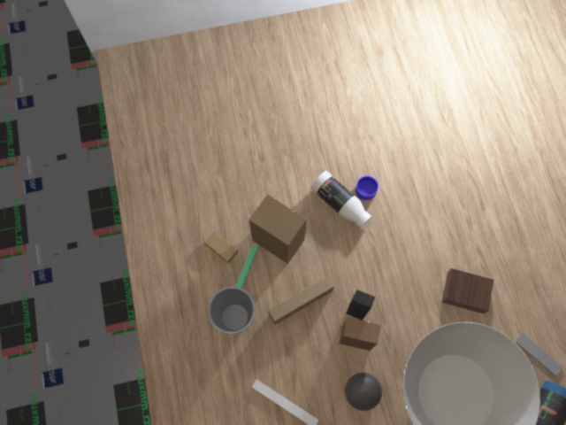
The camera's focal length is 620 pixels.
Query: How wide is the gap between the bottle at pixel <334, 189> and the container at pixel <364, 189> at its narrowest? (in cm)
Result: 1.2
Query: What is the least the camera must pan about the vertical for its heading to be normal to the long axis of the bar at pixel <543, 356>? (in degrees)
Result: 43
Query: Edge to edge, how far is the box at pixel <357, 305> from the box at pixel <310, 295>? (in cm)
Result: 3.7
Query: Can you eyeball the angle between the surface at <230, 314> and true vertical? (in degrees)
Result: 90
